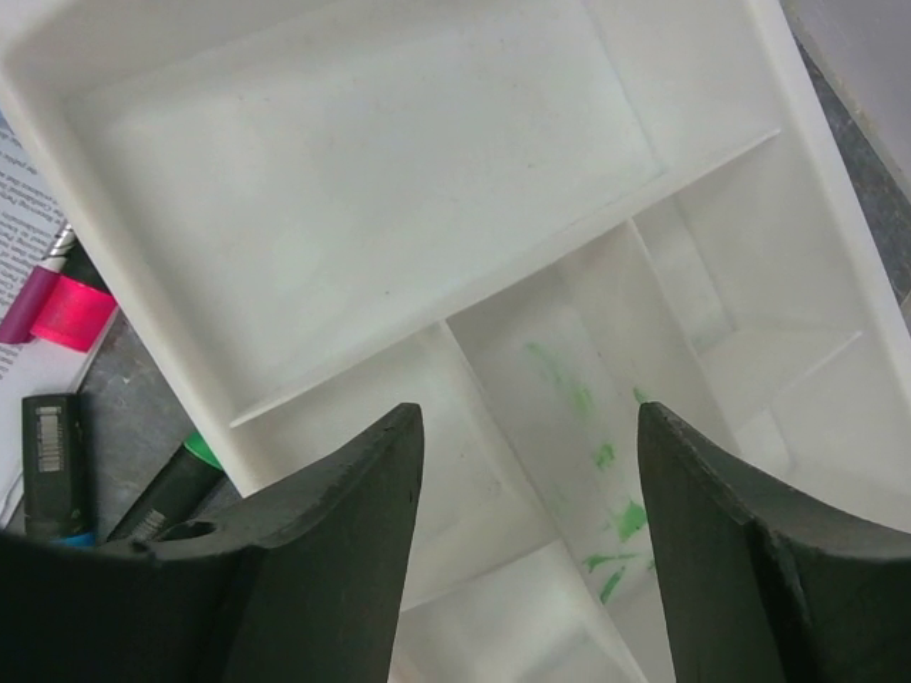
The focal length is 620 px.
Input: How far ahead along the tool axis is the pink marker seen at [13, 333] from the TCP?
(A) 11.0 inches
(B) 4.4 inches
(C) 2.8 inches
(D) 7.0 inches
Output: (B) 4.4 inches
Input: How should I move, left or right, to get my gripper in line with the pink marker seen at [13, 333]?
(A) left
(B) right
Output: (A) left
